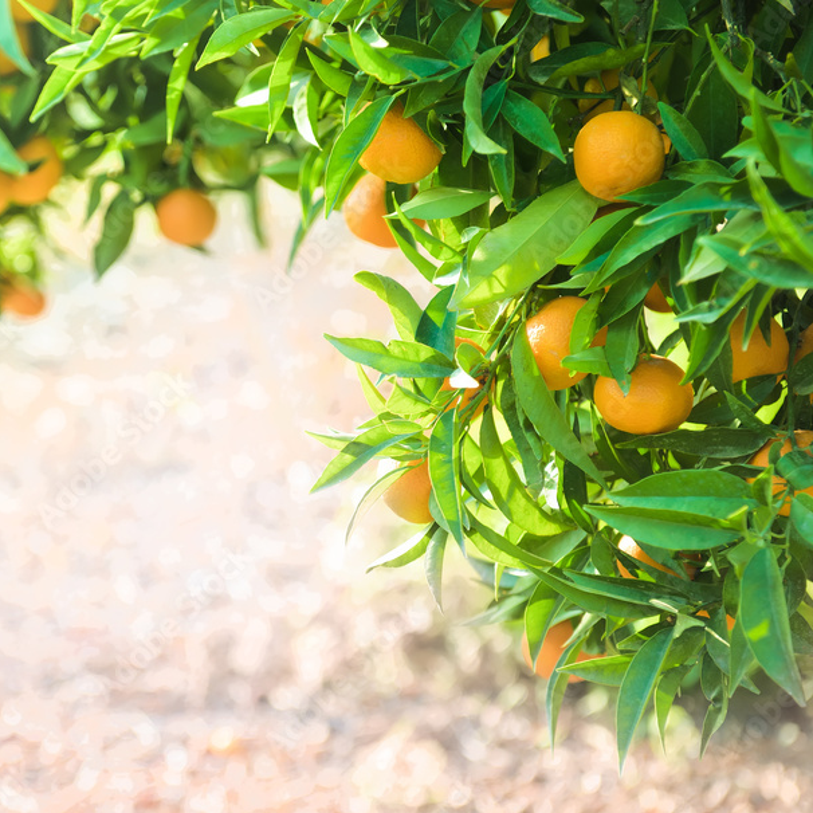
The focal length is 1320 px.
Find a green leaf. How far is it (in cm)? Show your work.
Position in the image: (668, 527)
Edge pixels: (588, 511), (739, 537)
Span in pixels = √((739 − 588)² + (537 − 511)²) = 153 px
Actual span ≈ 8.9 cm
Distance = focal length × actual span / span in pixels = 1320 × 8.9 / 153 = 76.8 cm
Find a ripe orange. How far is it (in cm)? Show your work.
Position in the image: (645, 399)
Edge pixels: (594, 405), (694, 391)
Span in pixels = √((694 − 594)² + (405 − 391)²) = 101 px
Actual span ≈ 6.2 cm
Distance = focal length × actual span / span in pixels = 1320 × 6.2 / 101 = 81.0 cm
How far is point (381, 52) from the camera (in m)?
0.80
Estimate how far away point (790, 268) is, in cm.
69.1
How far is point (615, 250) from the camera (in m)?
0.78
